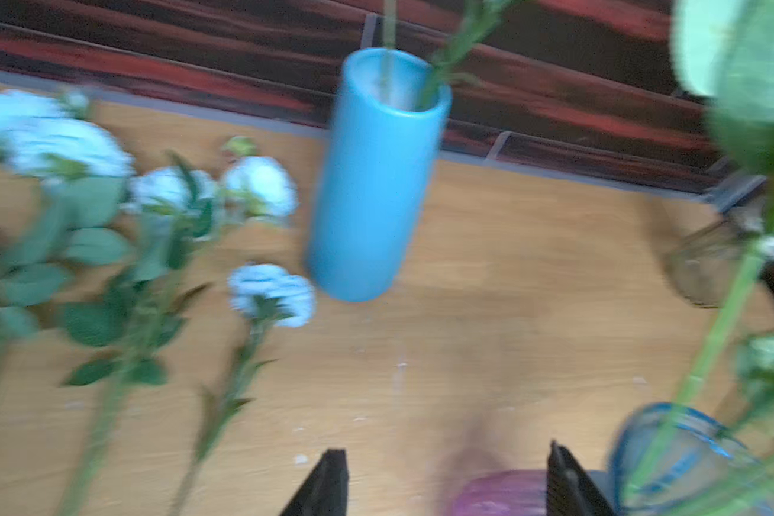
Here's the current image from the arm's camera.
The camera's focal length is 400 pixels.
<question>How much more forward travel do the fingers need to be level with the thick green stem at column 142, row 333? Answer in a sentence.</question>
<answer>The along-axis distance from the fingertips to the thick green stem at column 142, row 333 works out to 188 millimetres.</answer>
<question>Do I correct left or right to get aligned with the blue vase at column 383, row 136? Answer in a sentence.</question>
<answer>For alignment with the blue vase at column 383, row 136, the direction of travel is left.</answer>
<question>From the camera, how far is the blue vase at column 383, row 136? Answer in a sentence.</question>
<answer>The blue vase at column 383, row 136 appears at a camera distance of 264 millimetres.</answer>
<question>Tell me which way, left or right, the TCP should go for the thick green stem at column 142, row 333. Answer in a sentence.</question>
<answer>Compared with the jaws, the thick green stem at column 142, row 333 is off to the left.</answer>
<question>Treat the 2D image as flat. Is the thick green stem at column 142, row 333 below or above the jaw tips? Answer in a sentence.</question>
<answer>The thick green stem at column 142, row 333 appears above the jaw tips in the 2D image.</answer>
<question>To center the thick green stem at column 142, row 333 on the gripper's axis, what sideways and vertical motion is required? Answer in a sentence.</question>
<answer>It's 234 millimetres to the left and 116 millimetres down in the gripper's frame.</answer>
